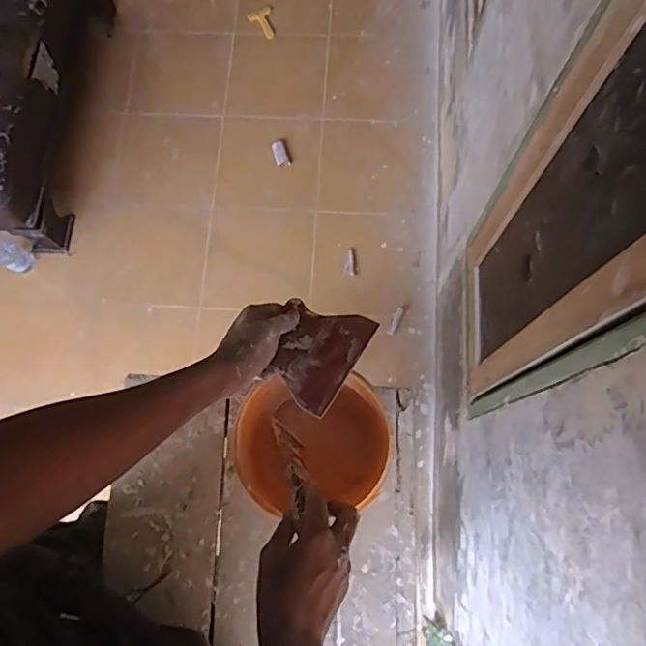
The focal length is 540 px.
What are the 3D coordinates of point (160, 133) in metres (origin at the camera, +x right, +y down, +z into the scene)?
(-0.612, -0.710, 2.036)

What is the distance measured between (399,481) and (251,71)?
6.246 feet

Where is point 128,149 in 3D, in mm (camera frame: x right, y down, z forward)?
(-723, -644, 2011)

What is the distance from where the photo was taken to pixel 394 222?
1.913 m

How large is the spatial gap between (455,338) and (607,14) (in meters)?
0.957

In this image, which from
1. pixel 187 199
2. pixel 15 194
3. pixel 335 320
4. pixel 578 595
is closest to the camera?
pixel 335 320

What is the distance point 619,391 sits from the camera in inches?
23.77

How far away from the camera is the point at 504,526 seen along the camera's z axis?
0.998 m

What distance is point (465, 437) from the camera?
1.341m

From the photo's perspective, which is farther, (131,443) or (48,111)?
(48,111)

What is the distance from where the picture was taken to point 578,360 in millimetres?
722

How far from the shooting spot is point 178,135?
6.670ft

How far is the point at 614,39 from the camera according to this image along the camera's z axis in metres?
0.656

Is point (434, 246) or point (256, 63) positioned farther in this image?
point (256, 63)

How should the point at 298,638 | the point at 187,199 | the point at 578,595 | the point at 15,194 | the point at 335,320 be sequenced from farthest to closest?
the point at 187,199 > the point at 15,194 > the point at 578,595 > the point at 335,320 > the point at 298,638

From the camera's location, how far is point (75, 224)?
1.962 metres

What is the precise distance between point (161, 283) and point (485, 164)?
3.946ft

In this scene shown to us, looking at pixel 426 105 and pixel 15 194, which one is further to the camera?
pixel 426 105

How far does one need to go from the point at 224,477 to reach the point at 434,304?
1.274m

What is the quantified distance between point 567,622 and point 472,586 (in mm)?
516

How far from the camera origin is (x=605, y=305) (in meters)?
0.651

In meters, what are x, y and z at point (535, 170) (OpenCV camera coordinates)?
(0.360, -0.258, 0.918)

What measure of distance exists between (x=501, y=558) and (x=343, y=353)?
0.668 metres
